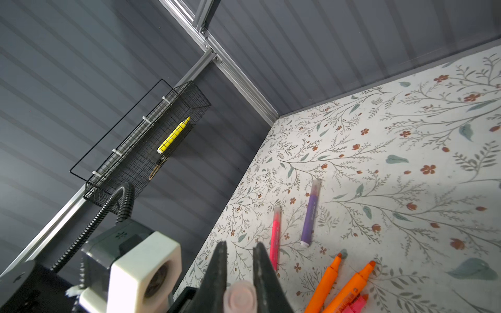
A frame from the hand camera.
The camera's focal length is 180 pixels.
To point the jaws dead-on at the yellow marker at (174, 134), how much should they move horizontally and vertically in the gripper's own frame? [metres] left by 0.186 metres; down by 0.079 metres
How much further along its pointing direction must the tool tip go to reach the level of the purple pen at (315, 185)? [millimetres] approx. 249 millimetres
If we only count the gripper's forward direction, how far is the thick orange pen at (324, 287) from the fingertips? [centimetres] approx. 8.3 centimetres
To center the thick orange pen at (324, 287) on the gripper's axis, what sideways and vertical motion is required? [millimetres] right by 116 millimetres; down by 184 millimetres
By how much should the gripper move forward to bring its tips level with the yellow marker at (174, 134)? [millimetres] approx. 380 millimetres
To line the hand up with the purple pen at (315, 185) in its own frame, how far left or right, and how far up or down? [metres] right by 0.155 metres; down by 0.137 metres
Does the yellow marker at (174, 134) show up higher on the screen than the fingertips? yes
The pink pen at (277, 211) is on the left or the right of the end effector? right
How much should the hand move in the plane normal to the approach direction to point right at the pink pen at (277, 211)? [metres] right by 0.080 metres; down by 0.213 metres
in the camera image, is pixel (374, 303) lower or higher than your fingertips lower
